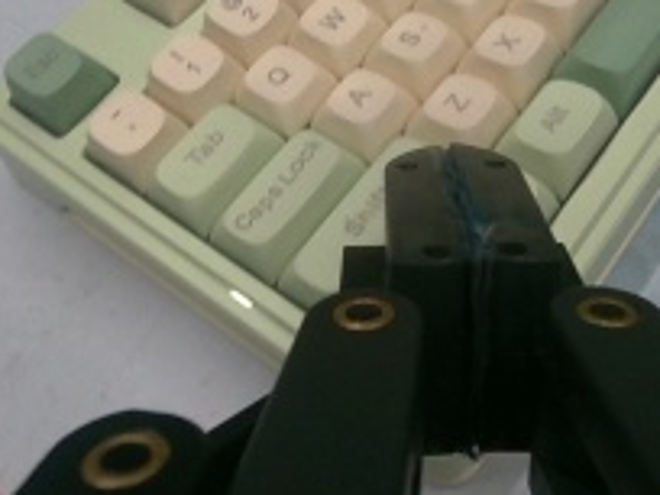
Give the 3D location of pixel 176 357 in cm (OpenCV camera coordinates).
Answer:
(-3.5, 2.5, 16.6)

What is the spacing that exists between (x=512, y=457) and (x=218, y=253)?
0.236 feet

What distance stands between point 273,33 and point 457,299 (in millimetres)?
100

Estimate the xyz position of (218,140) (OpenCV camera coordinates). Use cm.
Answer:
(-2.3, -2.2, 15.1)

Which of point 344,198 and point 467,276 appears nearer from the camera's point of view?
point 467,276

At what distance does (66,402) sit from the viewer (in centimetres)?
16.8

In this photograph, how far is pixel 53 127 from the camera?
0.167 meters

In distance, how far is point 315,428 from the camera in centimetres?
6.2

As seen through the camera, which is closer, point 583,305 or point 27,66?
point 583,305

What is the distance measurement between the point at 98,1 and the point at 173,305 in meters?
0.080

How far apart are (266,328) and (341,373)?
70 millimetres

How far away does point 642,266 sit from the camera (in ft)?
0.484

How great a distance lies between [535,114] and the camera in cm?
13.9

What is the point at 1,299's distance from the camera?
0.187 meters

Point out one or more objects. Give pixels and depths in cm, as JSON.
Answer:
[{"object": "keyboard", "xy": [370, 24], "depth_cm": 16.0}]

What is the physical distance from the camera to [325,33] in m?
0.159

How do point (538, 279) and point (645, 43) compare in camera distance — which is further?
point (645, 43)

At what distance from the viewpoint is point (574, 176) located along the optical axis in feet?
0.447
